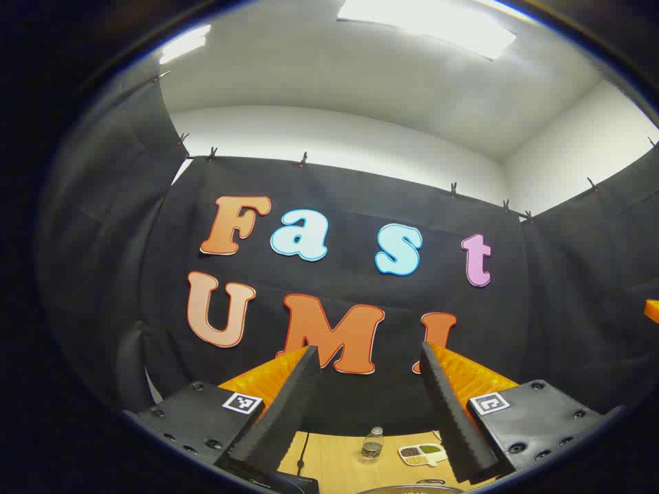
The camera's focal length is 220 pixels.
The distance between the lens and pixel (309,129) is 167.1 cm.
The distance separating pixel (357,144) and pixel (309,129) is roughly 47.6 cm.
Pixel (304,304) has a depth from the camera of 63.3 cm.
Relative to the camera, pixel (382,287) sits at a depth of 63.3 cm.
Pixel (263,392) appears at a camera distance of 8.1 cm.
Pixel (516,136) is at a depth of 123.4 cm.
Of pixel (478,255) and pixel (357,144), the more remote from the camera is pixel (357,144).
